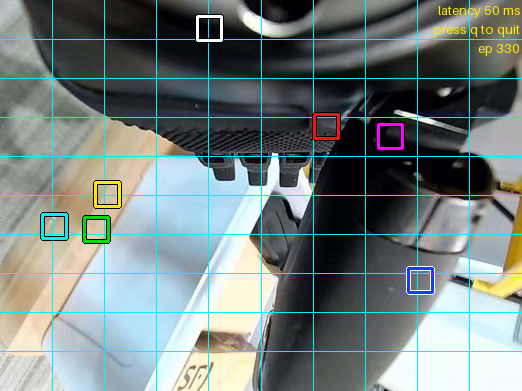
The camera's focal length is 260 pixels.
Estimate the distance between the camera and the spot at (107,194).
0.538 m, roughly.
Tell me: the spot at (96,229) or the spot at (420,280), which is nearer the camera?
Closer: the spot at (420,280)
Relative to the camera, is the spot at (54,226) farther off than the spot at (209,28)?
Yes
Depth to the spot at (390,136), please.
Around 0.057 m.
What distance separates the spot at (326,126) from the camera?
Close to 0.065 m.
